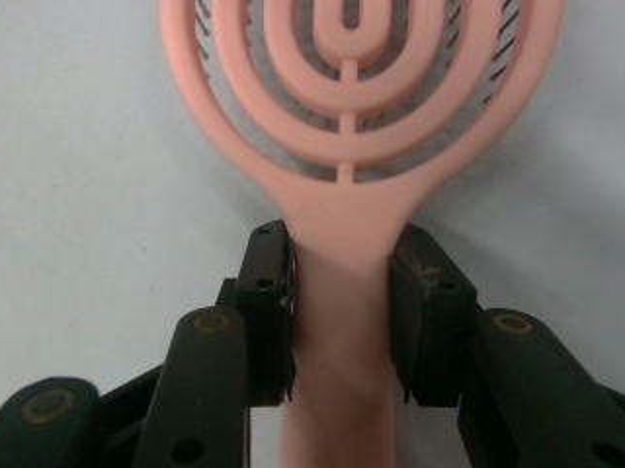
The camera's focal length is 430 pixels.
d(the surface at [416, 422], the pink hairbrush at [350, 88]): 8.1 cm
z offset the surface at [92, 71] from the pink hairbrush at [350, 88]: 4.9 cm
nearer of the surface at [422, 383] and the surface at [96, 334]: the surface at [422, 383]
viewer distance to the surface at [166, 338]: 11.4 cm
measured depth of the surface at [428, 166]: 7.1 cm
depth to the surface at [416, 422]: 10.5 cm
